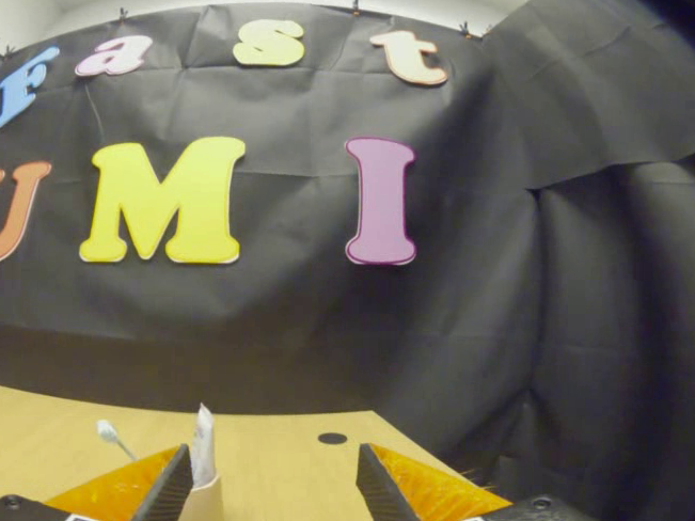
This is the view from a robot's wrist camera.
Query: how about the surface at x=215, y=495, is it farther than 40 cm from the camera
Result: no
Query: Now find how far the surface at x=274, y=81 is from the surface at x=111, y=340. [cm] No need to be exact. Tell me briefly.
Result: Straight line: 78 cm.
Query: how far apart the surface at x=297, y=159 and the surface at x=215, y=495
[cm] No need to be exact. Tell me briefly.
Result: It comes to 68 cm.
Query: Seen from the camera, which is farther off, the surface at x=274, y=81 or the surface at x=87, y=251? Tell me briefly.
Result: The surface at x=274, y=81 is the more distant one.
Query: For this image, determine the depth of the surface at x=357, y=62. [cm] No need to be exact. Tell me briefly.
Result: I'd estimate 79 cm.
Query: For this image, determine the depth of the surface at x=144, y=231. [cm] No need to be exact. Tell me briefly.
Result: 61 cm from the camera.
